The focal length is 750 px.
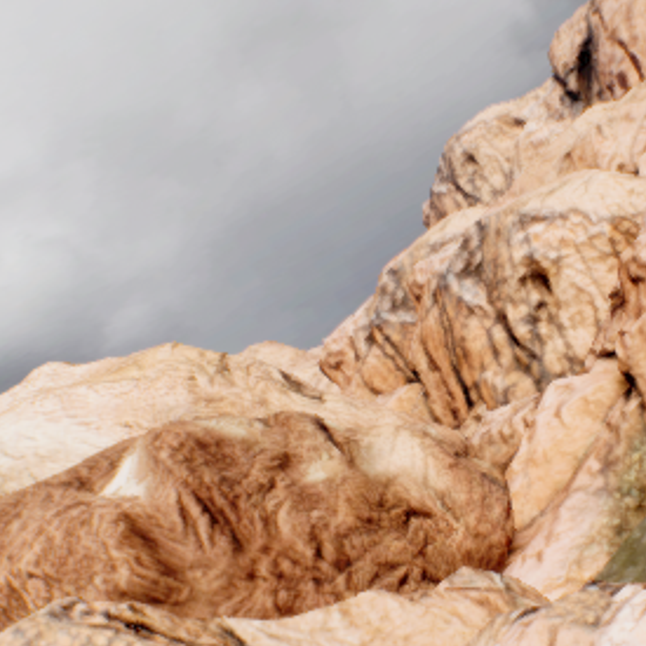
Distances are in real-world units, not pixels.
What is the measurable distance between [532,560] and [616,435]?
231 inches

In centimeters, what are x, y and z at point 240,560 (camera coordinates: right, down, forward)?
(-229, 719, 2334)

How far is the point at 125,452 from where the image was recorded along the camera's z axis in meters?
26.3

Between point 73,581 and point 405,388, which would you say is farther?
point 405,388

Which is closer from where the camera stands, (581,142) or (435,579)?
(435,579)

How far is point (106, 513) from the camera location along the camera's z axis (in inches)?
909

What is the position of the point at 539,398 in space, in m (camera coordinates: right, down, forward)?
(10.66, 3.69, 35.45)

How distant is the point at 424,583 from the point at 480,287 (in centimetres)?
2743

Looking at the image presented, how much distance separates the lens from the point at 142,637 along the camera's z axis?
19.6m

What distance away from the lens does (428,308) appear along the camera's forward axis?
5496 centimetres

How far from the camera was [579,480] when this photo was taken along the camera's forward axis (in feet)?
93.2

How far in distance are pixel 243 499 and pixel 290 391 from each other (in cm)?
1330

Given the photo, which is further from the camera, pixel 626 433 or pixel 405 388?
pixel 405 388

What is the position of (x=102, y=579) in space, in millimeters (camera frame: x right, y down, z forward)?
(-5751, 7031, 21871)

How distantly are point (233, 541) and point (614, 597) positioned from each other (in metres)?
13.7

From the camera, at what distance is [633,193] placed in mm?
42956

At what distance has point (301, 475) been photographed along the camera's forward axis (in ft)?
88.2

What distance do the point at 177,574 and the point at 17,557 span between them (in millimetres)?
4161

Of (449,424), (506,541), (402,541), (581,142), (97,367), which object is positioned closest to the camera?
(402,541)

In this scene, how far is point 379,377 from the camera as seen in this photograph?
66436 millimetres

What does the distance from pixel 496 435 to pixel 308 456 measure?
1197cm

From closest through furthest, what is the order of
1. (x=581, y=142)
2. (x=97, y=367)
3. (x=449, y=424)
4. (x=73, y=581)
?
(x=73, y=581), (x=97, y=367), (x=449, y=424), (x=581, y=142)

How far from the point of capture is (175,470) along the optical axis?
2446cm
